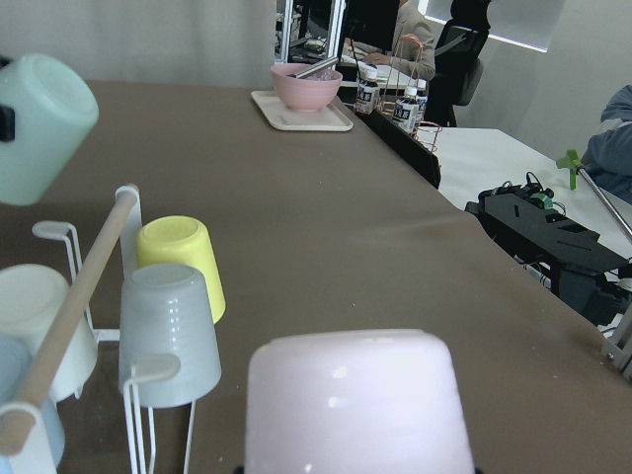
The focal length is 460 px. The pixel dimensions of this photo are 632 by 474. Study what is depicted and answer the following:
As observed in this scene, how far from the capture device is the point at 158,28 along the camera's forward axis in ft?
5.795

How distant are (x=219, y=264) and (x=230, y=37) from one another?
1514 mm

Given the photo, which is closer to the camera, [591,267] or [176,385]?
[176,385]

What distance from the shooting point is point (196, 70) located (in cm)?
188.3

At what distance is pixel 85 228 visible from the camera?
25.65 inches

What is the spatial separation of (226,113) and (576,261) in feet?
2.837

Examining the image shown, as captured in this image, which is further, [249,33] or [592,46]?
[592,46]

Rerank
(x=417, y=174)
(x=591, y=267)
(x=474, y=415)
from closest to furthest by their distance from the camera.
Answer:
(x=474, y=415) < (x=591, y=267) < (x=417, y=174)

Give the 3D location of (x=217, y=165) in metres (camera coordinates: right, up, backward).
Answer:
(-0.194, 0.137, -0.892)

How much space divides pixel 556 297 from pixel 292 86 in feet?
2.666

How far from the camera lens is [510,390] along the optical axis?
1.595 ft

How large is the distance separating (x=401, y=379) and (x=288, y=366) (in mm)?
27

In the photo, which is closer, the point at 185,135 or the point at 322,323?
the point at 322,323

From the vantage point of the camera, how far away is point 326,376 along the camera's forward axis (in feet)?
0.352

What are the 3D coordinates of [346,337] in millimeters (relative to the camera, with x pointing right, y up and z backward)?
(7, -26, -118)

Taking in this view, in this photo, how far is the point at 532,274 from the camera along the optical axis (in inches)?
29.12

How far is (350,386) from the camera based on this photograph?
0.106 metres

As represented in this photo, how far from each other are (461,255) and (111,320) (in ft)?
1.651

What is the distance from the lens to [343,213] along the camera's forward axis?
0.787 meters

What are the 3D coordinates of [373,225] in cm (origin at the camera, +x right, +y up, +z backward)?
(9.4, 1.7, -76.2)

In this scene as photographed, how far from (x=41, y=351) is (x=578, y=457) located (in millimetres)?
455

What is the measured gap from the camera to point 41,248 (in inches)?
23.58

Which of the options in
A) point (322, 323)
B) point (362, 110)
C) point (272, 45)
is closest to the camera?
point (322, 323)
